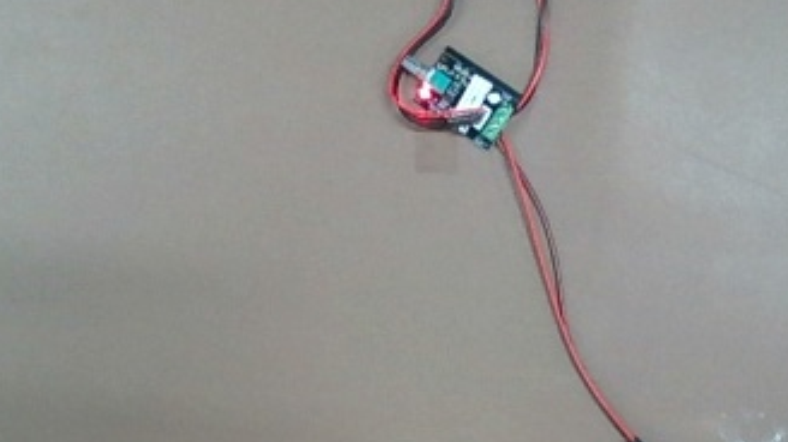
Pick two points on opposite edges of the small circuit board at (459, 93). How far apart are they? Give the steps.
Physical size ≈ 5.0 cm
Edge pixels: (428, 72), (506, 124)
Size in the image = √((506 − 428)² + (124 − 72)²) = 94 px
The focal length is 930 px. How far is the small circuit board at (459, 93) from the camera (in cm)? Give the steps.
Depth = focal length × physical size / size in the image = 930 × 5.0 / 94 = 49.5 cm
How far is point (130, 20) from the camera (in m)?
0.50
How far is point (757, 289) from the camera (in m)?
0.53
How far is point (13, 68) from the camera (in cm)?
50.2
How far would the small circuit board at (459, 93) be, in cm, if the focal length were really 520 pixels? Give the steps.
Depth = focal length × physical size / size in the image = 520 × 5.0 / 94 = 27.7 cm
